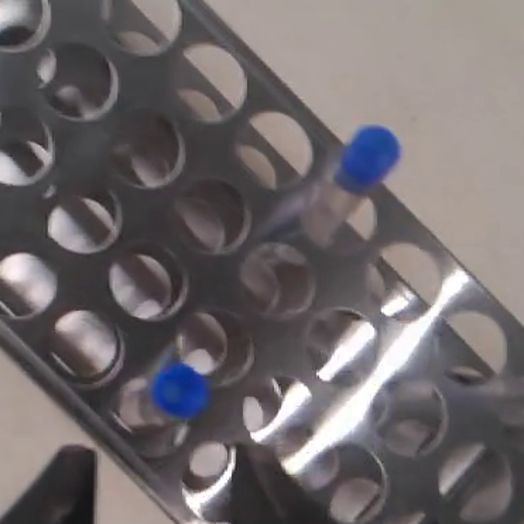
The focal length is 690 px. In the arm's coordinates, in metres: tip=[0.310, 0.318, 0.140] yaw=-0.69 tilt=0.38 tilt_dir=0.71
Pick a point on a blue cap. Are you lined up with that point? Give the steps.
Blue cap: pixel (181, 390)
Where the gripper would land: (144, 430)
Gap right in the image ≈ 0.006 m
Gap up in the image ≈ 0.015 m
Image right, in the arm's axes = (cos(yaw), sin(yaw)) = (cos(-0.69), sin(-0.69)) = (0.771, -0.637)
Image up, in the arm's axes = (-sin(yaw), cos(yaw)) = (0.637, 0.771)
Move = gap right × image right + gap up × image up = 0.006 × (0.771, -0.637) + 0.015 × (0.637, 0.771) = (0.014, 0.008) m
Target = tip + move = (0.310, 0.318) + (0.014, 0.008) = (0.324, 0.326) m
Distance to move = √(0.014² + 0.008²) = 0.016 m
Lined up (within 0.02 m)? 0.016 < 0.02, so yes
